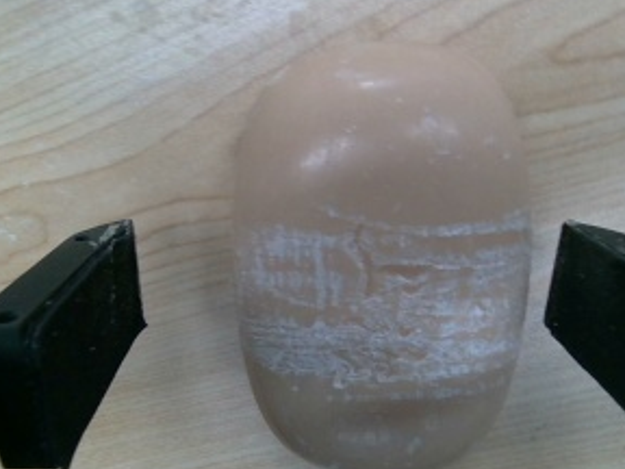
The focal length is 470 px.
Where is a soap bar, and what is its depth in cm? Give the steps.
Position in the image: (383, 252)
Edges: (235, 259), (528, 259)
Apparent span = 528 - 235 = 293 px
True span ~ 4.9 cm
Distance = focal length * true span / apparent span = 470 * 4.9 / 293 = 7.9 cm
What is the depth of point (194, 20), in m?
0.100
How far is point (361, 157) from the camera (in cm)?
7.2
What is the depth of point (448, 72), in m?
0.075
